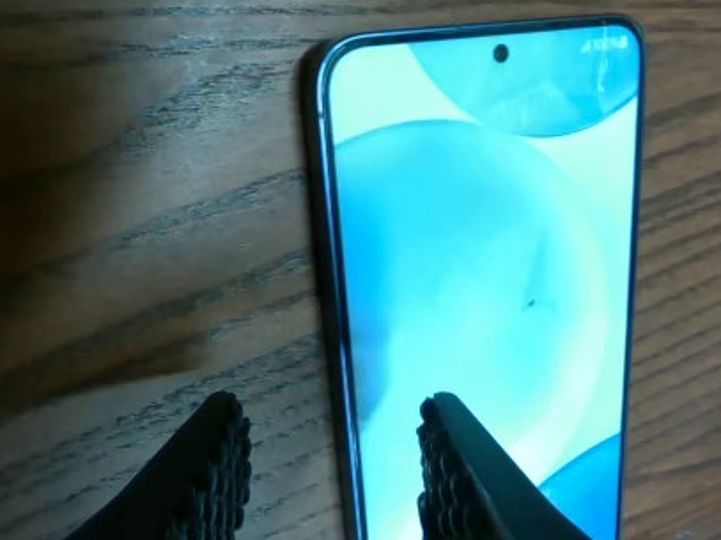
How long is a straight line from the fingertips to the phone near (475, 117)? About 6.4 cm.
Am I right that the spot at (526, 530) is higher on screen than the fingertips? No.
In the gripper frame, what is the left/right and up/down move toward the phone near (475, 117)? Right: 3.1 cm / up: 4.1 cm.
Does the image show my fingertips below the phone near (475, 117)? Yes.
